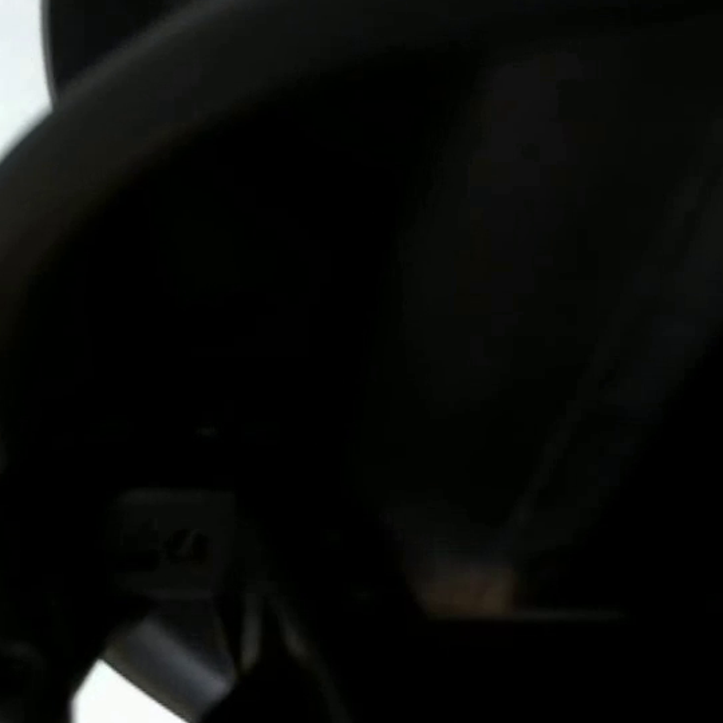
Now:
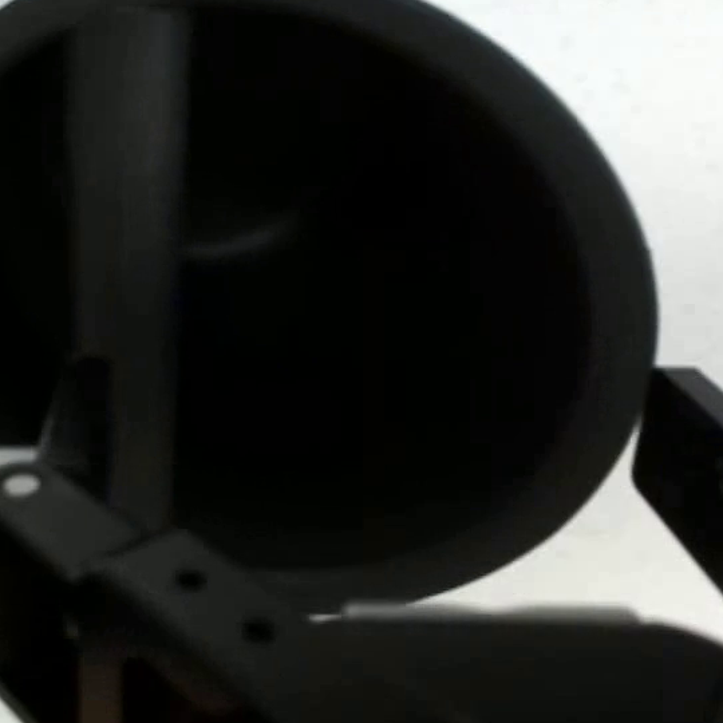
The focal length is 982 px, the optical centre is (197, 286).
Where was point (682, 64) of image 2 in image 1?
out of view
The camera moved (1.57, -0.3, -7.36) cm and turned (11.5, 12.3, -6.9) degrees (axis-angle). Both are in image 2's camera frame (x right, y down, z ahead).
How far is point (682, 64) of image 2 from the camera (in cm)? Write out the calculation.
Same point in image 1: out of view, so can't triangulate
Depth by eye: about 35.6 cm
